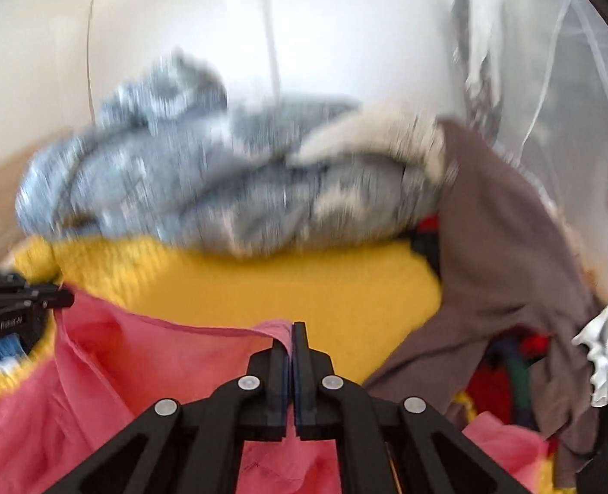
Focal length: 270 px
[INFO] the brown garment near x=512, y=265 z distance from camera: 28.2 centimetres
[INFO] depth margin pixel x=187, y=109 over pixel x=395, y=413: 35.4 centimetres
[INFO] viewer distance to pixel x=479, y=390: 21.8 centimetres
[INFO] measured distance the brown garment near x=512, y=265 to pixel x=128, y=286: 65.0 centimetres
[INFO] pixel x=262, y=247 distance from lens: 43.1 centimetres
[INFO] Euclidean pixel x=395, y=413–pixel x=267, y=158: 46.2 centimetres
